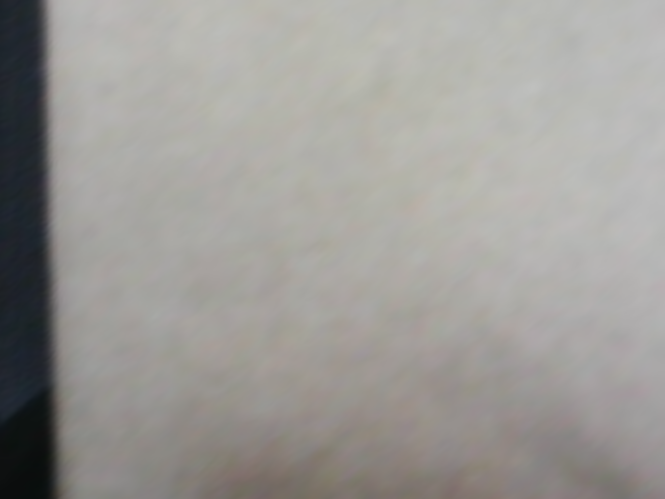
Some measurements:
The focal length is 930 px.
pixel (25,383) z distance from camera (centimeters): 15
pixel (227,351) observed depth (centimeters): 7
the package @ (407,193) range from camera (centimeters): 7
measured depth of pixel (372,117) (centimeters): 7
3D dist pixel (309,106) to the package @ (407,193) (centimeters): 1
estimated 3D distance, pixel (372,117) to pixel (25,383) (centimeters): 10
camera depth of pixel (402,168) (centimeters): 7
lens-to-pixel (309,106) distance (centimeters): 7
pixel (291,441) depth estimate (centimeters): 7
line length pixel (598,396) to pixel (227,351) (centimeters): 3
